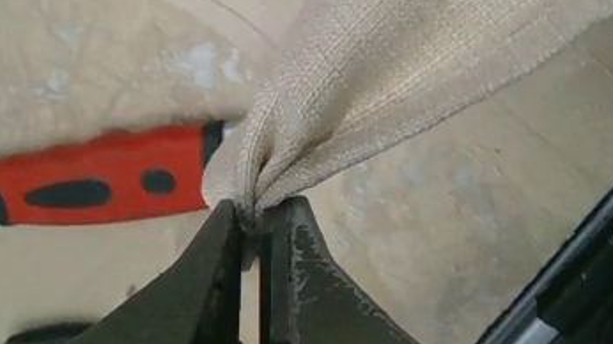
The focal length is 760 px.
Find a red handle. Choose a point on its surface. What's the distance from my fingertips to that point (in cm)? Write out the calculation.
Where the fingertips would meet: pixel (267, 212), depth ≈ 14.8 cm
Red handle: pixel (121, 178), depth ≈ 28.9 cm
Ahead = object depth − fingertip depth = 28.9 − 14.8 = 14.1 cm
Right of the fingertips ≈ -6.3 cm
Down from the fingertips ≈ 1.1 cm
Distance = √(ahead² + right² + down²) = √(14.1² + (-6.3)² + 1.1²) = 15.5 cm
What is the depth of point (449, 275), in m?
0.296
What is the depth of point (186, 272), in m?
0.106
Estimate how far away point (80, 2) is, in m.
0.280
